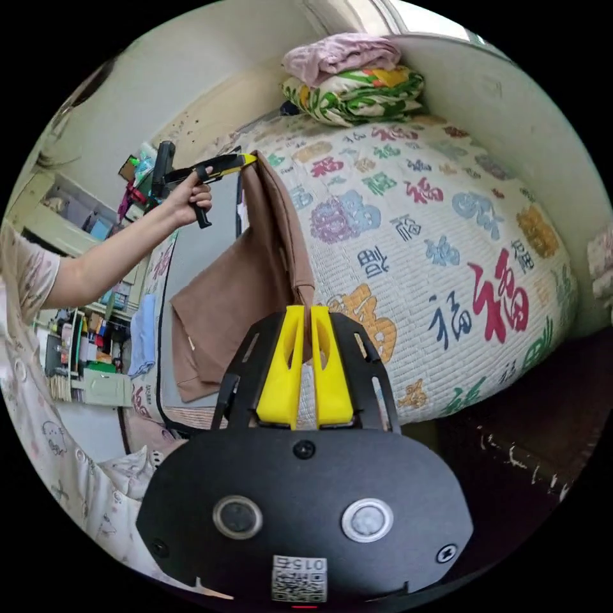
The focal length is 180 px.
distance camera to the spot at pixel (x=360, y=196): 597 millimetres
farther item, the spot at pixel (x=176, y=394) vs the spot at pixel (x=456, y=408): the spot at pixel (x=176, y=394)
spatial distance the spot at pixel (x=396, y=329) to the spot at pixel (x=360, y=196): 520 millimetres
the spot at pixel (x=366, y=302) depth from viewpoint: 493 millimetres
the spot at pixel (x=200, y=426) depth estimate: 586 millimetres
nearest to cam (the spot at pixel (x=348, y=281)|the spot at pixel (x=396, y=329)): the spot at pixel (x=396, y=329)
